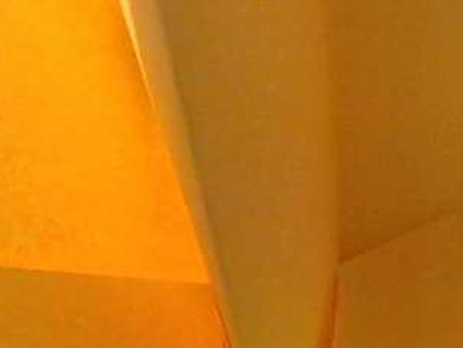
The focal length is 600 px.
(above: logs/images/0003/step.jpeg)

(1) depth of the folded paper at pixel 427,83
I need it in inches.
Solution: 3.6 in
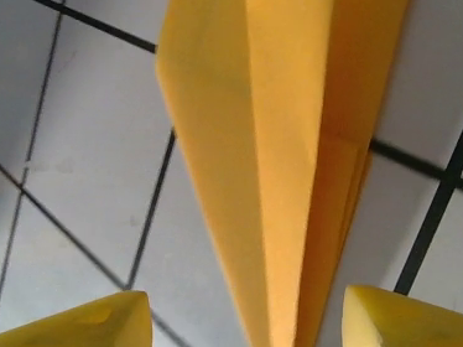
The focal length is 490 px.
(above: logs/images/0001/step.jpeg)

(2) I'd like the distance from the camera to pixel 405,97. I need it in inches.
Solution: 5.2 in
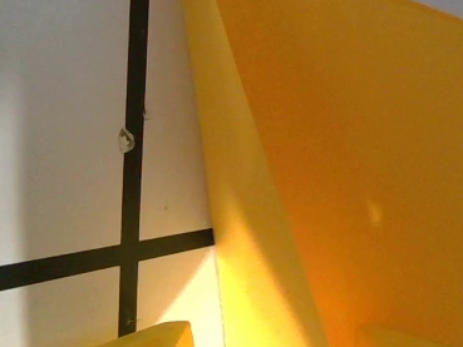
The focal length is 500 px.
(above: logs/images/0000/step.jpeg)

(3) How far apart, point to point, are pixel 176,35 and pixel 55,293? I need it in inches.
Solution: 2.0 in
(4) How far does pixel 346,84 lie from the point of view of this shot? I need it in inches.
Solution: 4.7 in
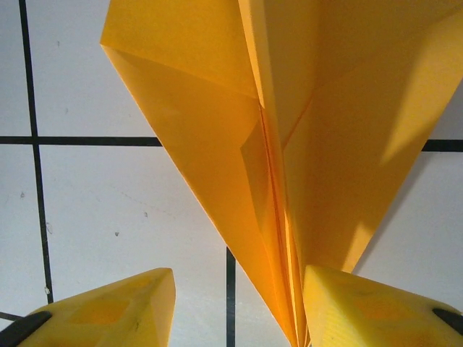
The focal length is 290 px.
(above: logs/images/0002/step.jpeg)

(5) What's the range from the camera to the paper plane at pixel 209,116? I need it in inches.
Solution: 3.9 in
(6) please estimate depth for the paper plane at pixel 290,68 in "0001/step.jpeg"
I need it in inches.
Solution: 5.9 in
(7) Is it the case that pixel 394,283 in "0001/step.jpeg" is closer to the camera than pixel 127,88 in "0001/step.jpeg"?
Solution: Yep
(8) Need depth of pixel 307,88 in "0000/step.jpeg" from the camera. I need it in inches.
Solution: 4.5 in
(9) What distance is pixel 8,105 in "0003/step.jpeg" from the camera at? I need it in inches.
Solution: 3.8 in
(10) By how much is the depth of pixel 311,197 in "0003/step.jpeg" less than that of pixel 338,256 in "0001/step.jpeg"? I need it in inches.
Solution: 2.1 in
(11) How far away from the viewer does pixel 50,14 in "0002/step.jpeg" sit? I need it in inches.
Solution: 5.0 in
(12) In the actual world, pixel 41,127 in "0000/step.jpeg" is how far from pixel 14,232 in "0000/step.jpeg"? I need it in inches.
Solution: 0.7 in
